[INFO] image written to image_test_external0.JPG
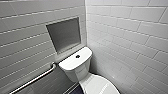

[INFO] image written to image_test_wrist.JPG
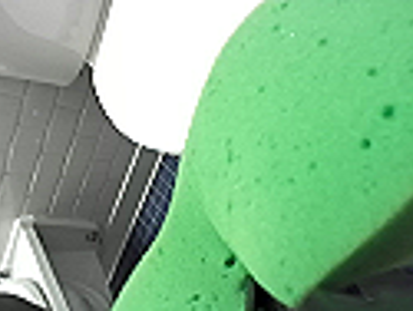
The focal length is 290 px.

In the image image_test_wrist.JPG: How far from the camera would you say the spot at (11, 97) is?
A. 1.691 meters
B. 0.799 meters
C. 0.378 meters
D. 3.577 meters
B.
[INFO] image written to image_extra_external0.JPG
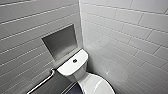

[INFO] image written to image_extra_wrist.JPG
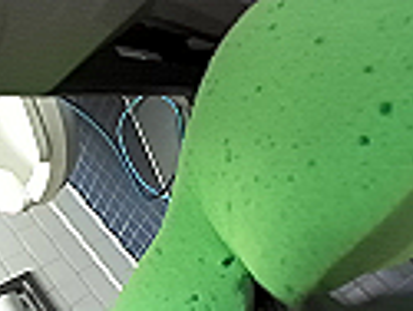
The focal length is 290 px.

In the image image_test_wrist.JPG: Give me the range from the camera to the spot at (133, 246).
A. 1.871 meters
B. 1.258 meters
B.
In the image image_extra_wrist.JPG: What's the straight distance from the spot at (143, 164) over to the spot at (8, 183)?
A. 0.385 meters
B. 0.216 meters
A.
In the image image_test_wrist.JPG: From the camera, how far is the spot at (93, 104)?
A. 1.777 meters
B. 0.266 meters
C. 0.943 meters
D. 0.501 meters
C.
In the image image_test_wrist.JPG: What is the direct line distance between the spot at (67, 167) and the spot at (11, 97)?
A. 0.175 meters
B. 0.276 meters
B.
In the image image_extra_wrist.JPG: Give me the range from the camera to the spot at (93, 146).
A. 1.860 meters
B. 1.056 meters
B.
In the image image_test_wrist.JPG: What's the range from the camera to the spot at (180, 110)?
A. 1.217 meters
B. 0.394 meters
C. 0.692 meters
B.
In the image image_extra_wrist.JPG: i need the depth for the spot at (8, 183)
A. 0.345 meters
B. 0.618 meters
B.
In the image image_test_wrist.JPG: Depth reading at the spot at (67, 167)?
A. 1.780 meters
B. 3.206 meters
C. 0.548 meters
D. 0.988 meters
D.
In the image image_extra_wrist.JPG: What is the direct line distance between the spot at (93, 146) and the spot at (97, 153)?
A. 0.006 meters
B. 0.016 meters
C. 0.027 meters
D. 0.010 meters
C.
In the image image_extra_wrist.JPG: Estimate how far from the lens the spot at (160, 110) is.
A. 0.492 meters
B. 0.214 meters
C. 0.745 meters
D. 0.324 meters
A.
